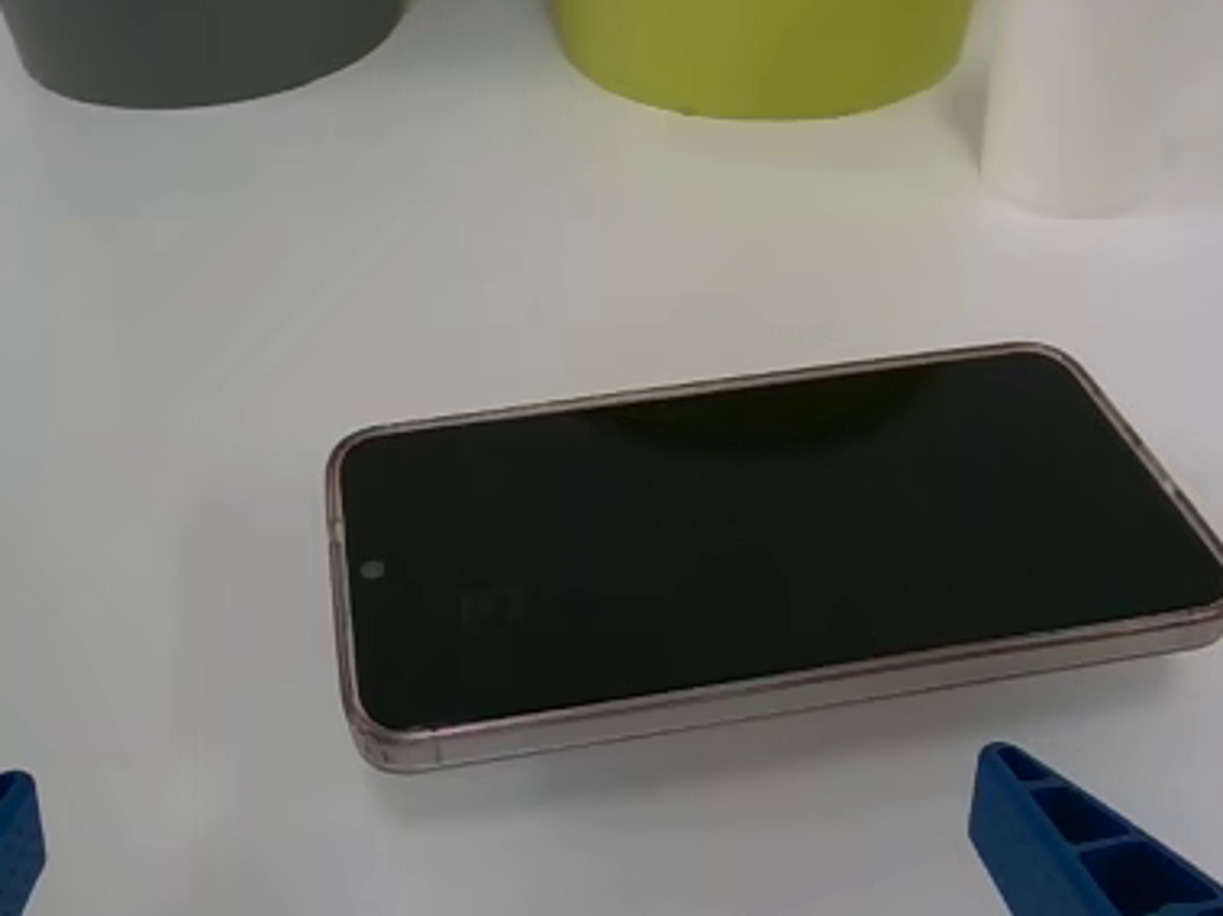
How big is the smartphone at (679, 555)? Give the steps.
Actual span ≈ 16.3 cm
Opposite edges: (336, 610), (1168, 478)
Span in the image = √((1168 − 336)² + (610 − 478)²) = 842 px
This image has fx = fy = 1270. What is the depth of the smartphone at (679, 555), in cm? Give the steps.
Depth = focal length × actual span ÷ span in the image = 1270 × 16.3 ÷ 842 = 24.6 cm
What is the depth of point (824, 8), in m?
0.413
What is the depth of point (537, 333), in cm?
35.4
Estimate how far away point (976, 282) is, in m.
0.364
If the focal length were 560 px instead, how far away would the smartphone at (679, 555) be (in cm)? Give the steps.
Depth = focal length × actual span ÷ span in the image = 560 × 16.3 ÷ 842 = 10.8 cm
